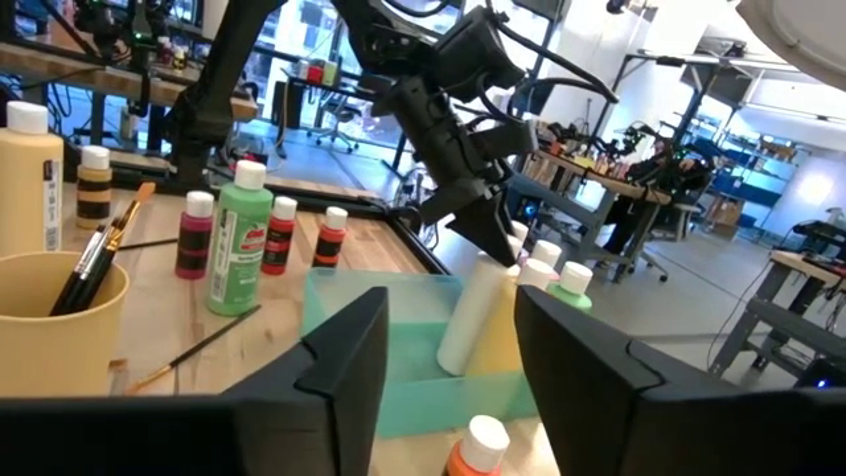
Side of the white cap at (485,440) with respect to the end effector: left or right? Right, judging by the image.
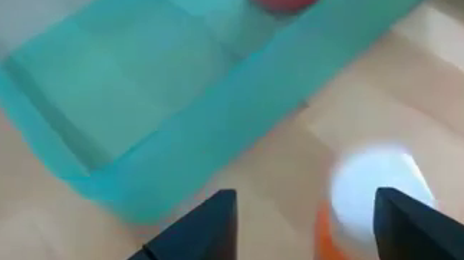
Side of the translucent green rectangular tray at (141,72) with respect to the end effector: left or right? Left, judging by the image.
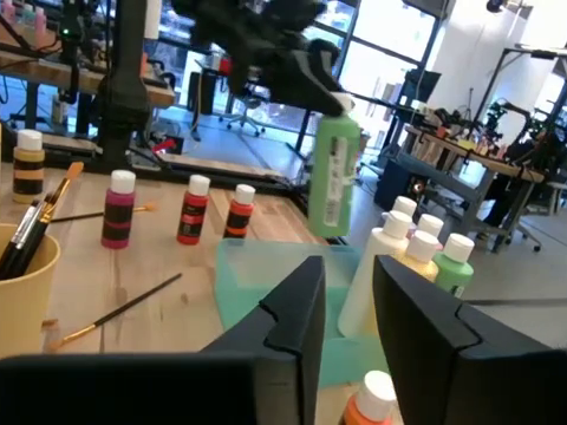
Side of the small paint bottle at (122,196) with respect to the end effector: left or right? Left, judging by the image.
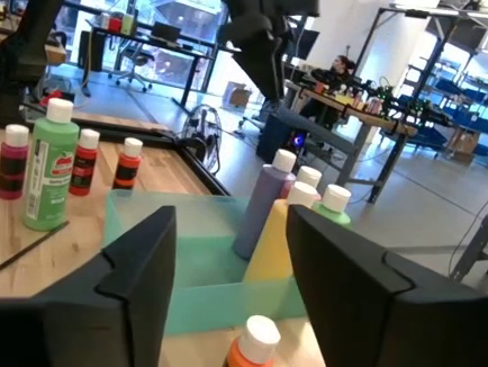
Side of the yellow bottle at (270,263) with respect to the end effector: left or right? Right, judging by the image.
